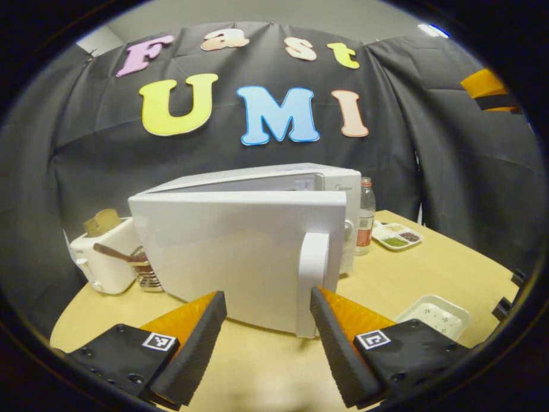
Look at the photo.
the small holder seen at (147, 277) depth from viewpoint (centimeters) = 35.7
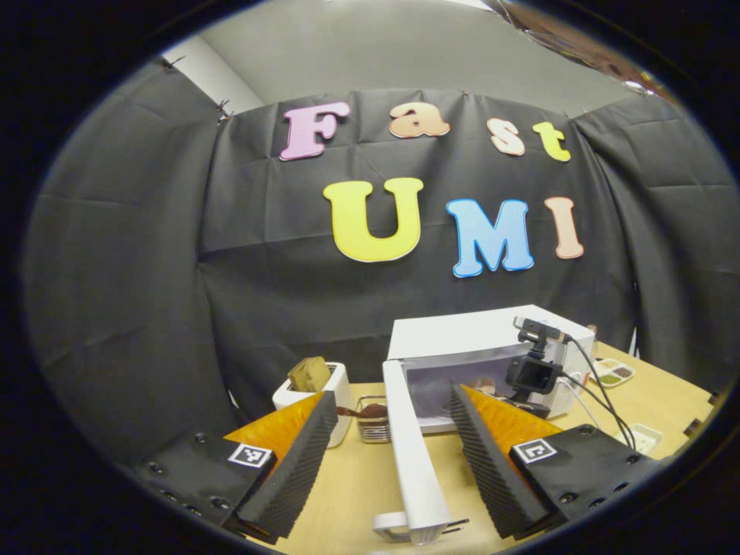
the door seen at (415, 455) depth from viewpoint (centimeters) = 17.2
